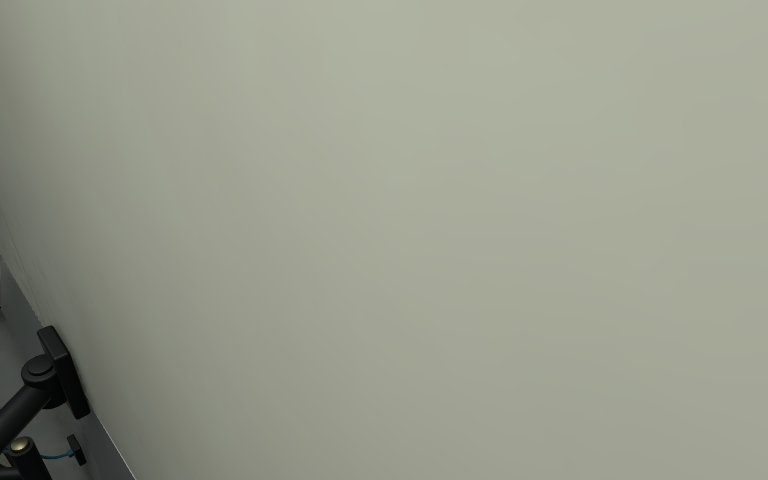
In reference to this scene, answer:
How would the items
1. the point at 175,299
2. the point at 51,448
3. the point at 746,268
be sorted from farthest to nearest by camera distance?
the point at 51,448 → the point at 175,299 → the point at 746,268

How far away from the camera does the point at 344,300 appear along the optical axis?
0.133 meters

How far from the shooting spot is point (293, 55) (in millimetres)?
113

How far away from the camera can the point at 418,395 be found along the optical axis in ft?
0.407

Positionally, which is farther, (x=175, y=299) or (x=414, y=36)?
(x=175, y=299)

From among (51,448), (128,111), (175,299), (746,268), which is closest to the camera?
(746,268)

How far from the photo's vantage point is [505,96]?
79 mm

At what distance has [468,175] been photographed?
0.294 ft

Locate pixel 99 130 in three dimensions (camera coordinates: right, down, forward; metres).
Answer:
(-0.125, -0.048, 0.231)

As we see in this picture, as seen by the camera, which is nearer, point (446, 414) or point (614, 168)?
point (614, 168)

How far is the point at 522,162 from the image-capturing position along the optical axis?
0.081 m

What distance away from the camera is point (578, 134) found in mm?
73

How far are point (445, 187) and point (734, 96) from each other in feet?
0.151

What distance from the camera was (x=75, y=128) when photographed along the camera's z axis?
0.849 feet

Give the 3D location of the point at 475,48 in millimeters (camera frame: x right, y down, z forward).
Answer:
(14, -29, 80)

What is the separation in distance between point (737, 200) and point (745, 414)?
1.16 inches

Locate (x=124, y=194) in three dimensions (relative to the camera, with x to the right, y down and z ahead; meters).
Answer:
(-0.117, -0.021, 0.238)

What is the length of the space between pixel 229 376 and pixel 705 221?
7.79 inches

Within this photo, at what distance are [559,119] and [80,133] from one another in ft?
0.826

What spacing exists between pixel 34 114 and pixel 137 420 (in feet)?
0.852

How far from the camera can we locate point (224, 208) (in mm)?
166

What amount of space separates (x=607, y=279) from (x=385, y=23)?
0.182 feet

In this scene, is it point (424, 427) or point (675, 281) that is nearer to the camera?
point (675, 281)
